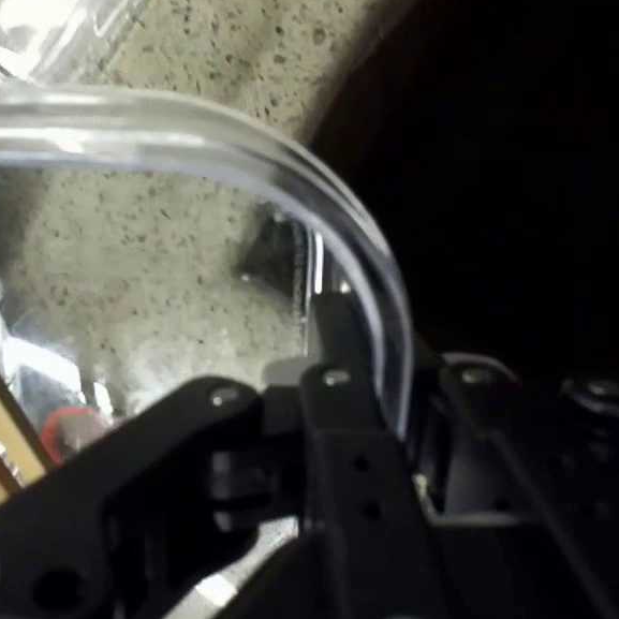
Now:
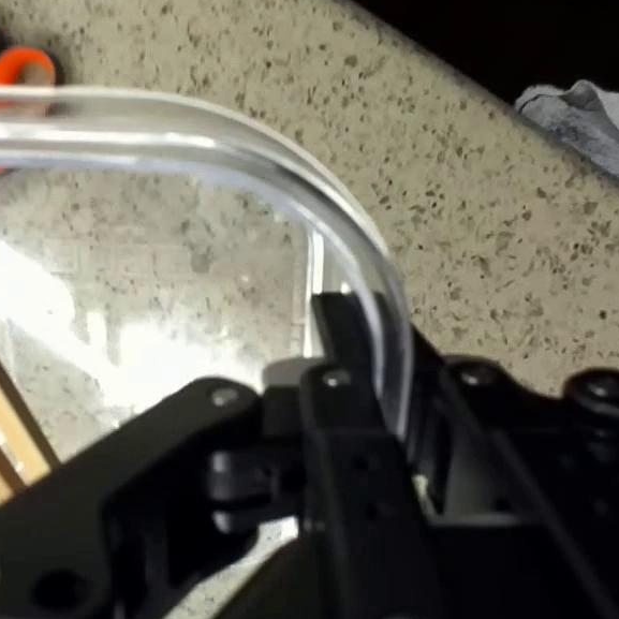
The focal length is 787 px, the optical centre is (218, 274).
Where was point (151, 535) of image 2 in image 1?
on the gripper
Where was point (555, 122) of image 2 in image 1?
hidden
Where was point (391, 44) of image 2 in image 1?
hidden
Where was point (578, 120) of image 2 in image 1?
out of view
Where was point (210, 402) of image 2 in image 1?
on the gripper
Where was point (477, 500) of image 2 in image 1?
on the gripper
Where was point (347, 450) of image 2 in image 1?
on the gripper
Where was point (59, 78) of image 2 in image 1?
hidden
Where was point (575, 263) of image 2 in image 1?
out of view
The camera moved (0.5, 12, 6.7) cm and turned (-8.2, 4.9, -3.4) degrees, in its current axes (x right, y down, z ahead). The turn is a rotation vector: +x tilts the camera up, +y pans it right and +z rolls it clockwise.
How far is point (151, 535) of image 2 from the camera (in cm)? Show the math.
Same point in image 1: it moves with the camera, so can't triangulate
Depth by eye ≈ 11.0 cm
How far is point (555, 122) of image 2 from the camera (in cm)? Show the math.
Same point in image 1: hidden, so can't triangulate
Depth by eye ≈ 42.5 cm
